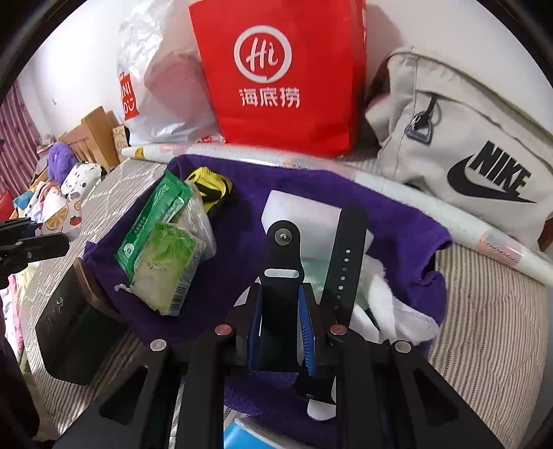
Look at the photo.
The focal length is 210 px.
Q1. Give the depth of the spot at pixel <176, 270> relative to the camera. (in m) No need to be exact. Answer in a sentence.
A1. In camera coordinates, the spot at pixel <176, 270> has a depth of 0.16 m.

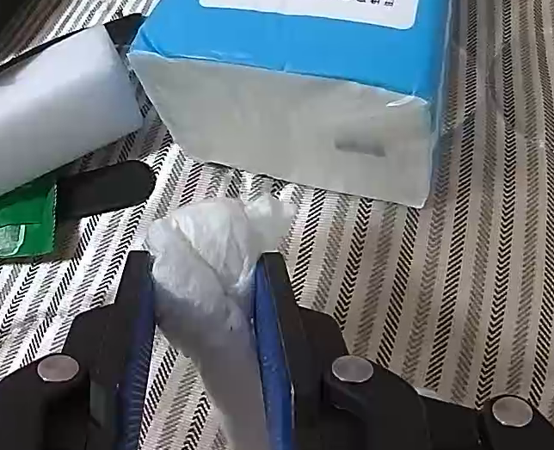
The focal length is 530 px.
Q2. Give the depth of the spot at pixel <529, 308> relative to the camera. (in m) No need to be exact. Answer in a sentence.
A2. In camera coordinates, the spot at pixel <529, 308> has a depth of 0.15 m.

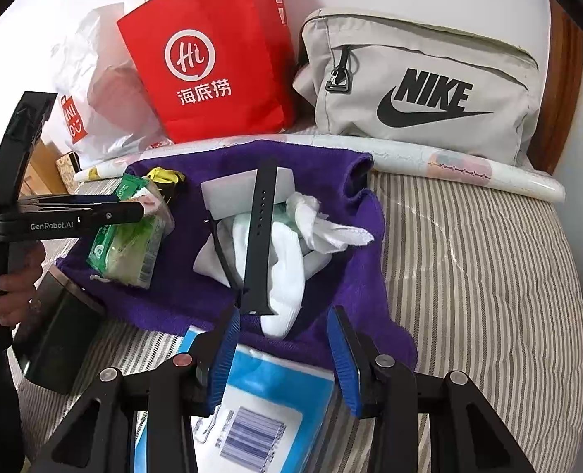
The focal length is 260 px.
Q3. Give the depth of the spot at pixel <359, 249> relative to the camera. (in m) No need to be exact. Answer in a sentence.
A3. In camera coordinates, the spot at pixel <359, 249> has a depth of 0.18 m.

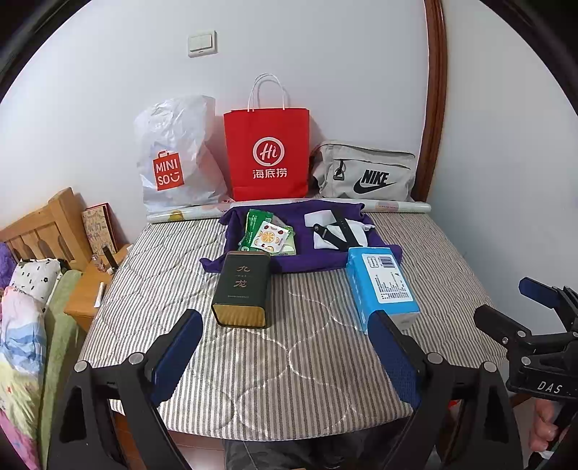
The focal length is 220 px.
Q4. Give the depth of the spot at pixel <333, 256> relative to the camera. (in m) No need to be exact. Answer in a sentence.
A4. In camera coordinates, the spot at pixel <333, 256> has a depth of 0.42 m.

